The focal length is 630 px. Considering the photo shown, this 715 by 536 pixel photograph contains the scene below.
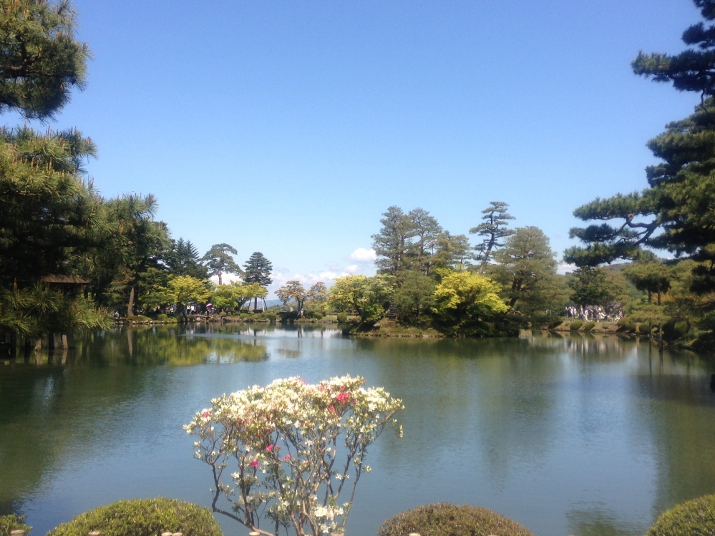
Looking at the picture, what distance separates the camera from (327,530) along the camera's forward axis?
198 inches

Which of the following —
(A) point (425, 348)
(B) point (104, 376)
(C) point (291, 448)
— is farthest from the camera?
(A) point (425, 348)

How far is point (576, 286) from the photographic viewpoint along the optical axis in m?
49.0

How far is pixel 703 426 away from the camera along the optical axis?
1118 centimetres

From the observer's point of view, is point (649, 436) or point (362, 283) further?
point (362, 283)

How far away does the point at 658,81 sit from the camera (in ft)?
43.9

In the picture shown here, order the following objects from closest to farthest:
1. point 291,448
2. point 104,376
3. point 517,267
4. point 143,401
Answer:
point 291,448 < point 143,401 < point 104,376 < point 517,267

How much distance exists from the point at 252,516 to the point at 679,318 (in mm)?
28270

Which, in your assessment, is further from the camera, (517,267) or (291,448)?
(517,267)

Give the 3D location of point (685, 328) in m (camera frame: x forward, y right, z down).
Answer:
(29.43, 15.38, 2.82)

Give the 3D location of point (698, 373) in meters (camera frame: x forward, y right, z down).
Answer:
(18.83, 10.22, 3.16)

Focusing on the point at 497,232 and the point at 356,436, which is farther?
the point at 497,232

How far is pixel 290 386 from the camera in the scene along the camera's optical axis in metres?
5.05

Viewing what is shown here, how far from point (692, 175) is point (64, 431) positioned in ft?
40.0

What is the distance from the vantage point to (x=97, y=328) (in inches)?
194

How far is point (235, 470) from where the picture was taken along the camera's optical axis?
8413 millimetres

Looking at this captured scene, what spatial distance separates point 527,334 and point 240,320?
2553 centimetres

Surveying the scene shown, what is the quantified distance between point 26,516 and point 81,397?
7281 millimetres

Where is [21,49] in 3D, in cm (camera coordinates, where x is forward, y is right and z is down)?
(464, -250, -162)

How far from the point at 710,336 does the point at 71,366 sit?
24.5 metres

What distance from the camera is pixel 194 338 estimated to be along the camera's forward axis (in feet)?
108

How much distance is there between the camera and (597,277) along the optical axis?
158ft

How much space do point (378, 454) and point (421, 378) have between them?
26.4 feet
